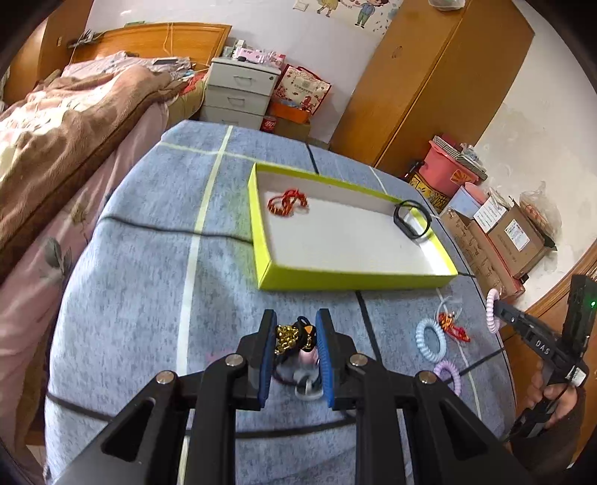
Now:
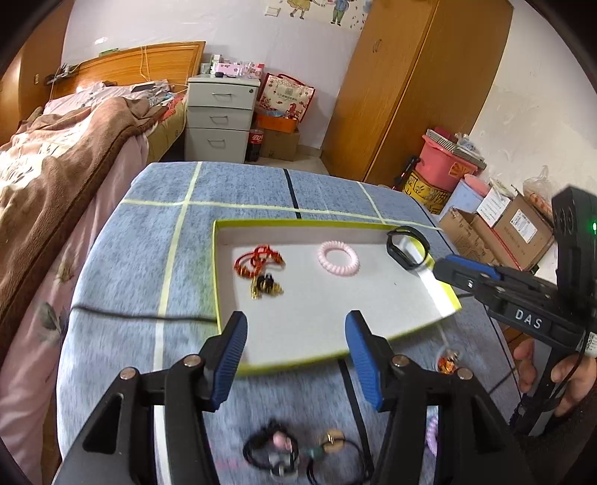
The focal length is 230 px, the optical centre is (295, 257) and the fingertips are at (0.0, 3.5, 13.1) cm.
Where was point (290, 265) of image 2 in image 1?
[313, 212]
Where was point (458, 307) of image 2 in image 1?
[454, 274]
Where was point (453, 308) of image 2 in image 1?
[449, 272]
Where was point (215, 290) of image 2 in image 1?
[251, 218]
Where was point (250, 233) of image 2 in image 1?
[282, 180]
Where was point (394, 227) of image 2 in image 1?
[401, 200]
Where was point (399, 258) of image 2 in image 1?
[403, 227]
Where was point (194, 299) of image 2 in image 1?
[231, 221]
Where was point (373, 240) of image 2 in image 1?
[382, 210]
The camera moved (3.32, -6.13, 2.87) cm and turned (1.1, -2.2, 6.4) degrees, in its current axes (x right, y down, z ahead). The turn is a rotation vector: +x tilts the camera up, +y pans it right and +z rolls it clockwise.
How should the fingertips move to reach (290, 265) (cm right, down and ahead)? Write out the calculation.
Match in image 1: (313, 212)
Lens distortion: small
With the camera's turn undone = (313, 212) rotated by (-1.1, 2.2, -6.4) degrees = (317, 214)
Shift in y = 214 - 265 = -51 px
Pixels from centre = 214 - 257 = -43 px
Depth = (focal length * move down - pixels from centre * move ahead) / shift = (230 * (-6.13) - (-43) * 2.87) / (-51) = (-1409.9 - (-123.41)) / (-51) = -1286.49 / (-51) = 25.2 cm
Right of the camera = (x - centre x) * depth / focal length = (290 - 295) * 25.2 / 230 = -0.5 cm
Down from the camera = (y - centre y) * depth / focal length = (265 - 257) * 25.2 / 230 = 0.9 cm
From the fingertips = (right, down, depth) - fingertips = (-0.5, 0.9, 25.2) - (0.0, 3.5, 13.1) = (-0.5, -2.6, 12.1) cm
Between the fingers? no
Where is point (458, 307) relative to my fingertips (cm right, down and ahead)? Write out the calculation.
Match in image 1: (454, 274)
Lens distortion: too large to triangulate
Estimated depth ~ 23.3 cm
Right of the camera ~ 20.8 cm
Down from the camera ~ 6.4 cm
From the fingertips = (right, down, depth) - fingertips = (20.8, 6.4, 23.3) - (0.0, 3.5, 13.1) = (20.8, 2.9, 10.2) cm
Between the fingers? no
